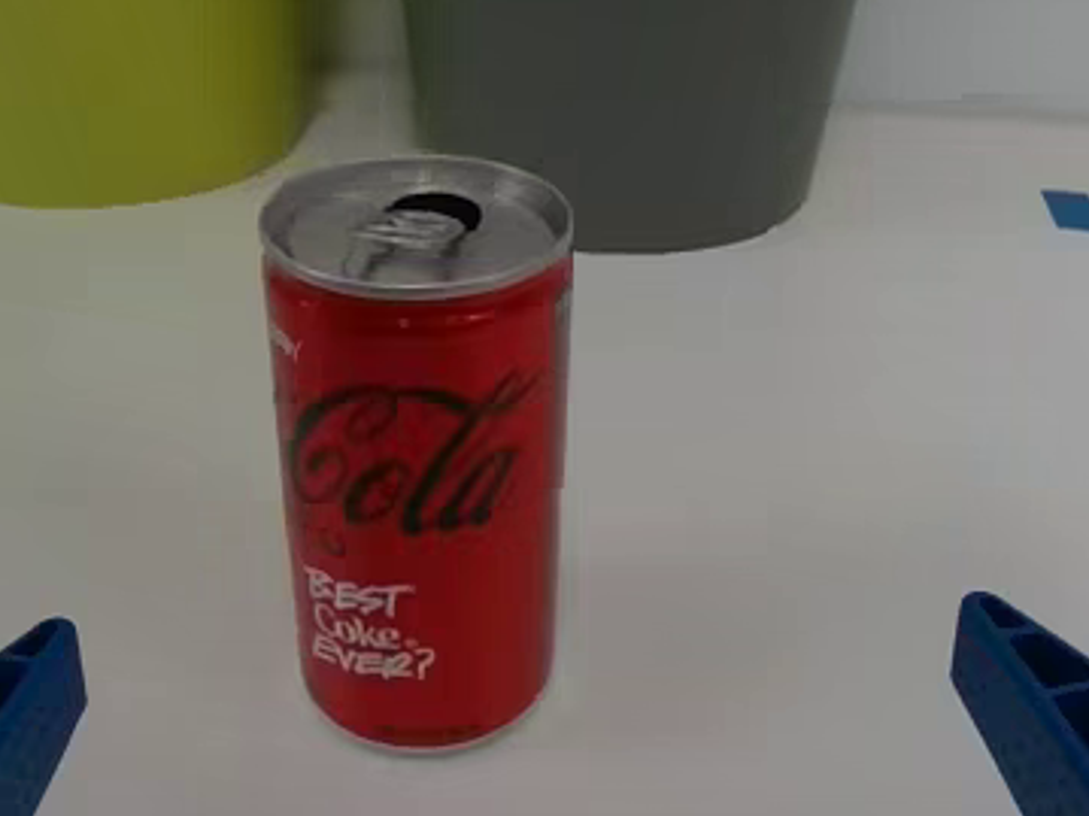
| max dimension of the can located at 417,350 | 4 inches. |
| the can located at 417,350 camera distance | 7 inches. |
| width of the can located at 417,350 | 2 inches. |
